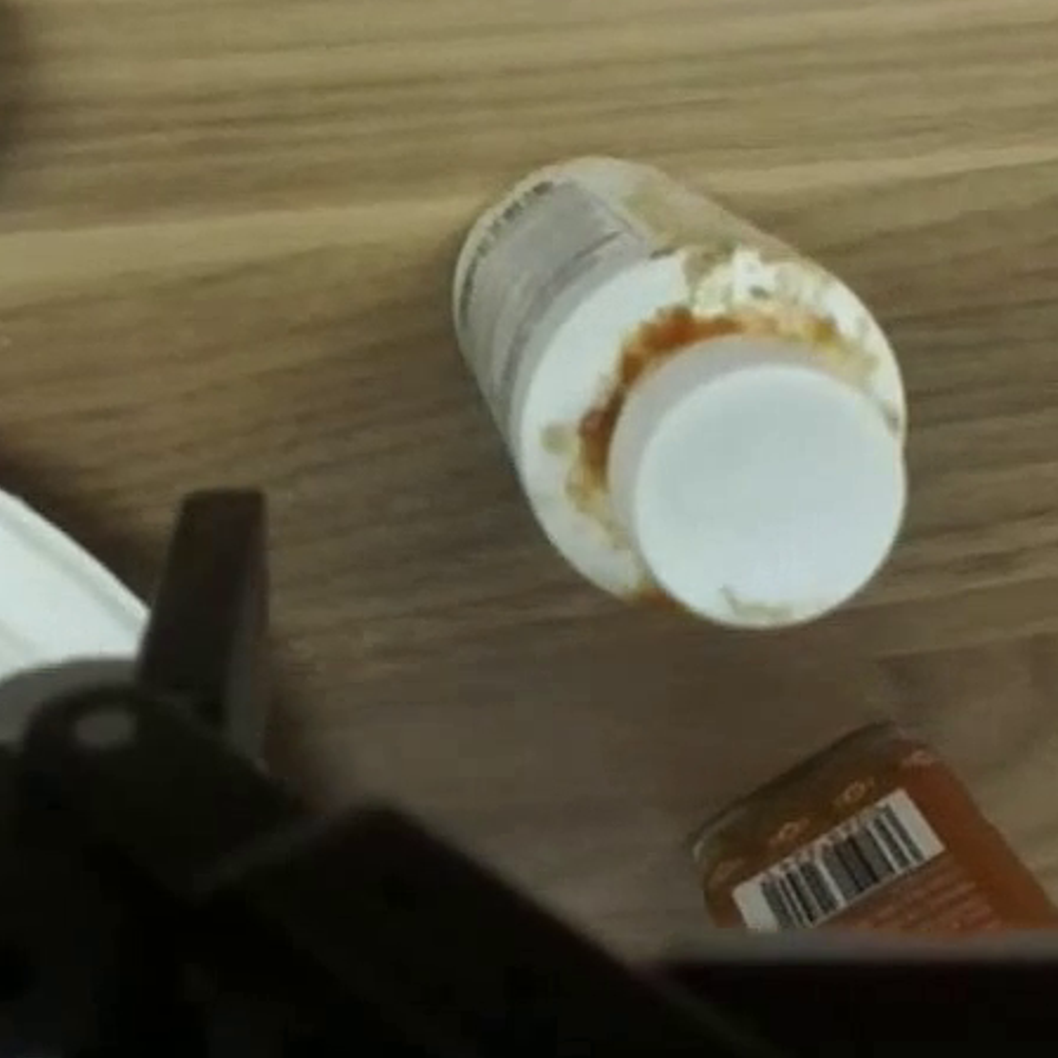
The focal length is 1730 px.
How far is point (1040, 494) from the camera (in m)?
0.271
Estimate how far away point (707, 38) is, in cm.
25.1
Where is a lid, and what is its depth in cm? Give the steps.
Location: (752, 442)
Endpoints: (687, 347), (831, 607)
Span in the image = √((831 - 687)² + (607 - 347)²) = 297 px
True span ≈ 2.9 cm
Distance = focal length · true span / span in the image = 1730 · 2.9 / 297 = 16.9 cm
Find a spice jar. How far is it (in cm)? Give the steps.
Location: (678, 360)
Endpoints: (579, 569), (768, 233)
Span in the image = √((768 - 579)² + (569 - 233)²) = 386 px
True span ≈ 4.1 cm
Distance = focal length · true span / span in the image = 1730 · 4.1 / 386 = 18.4 cm
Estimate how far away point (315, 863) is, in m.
0.093
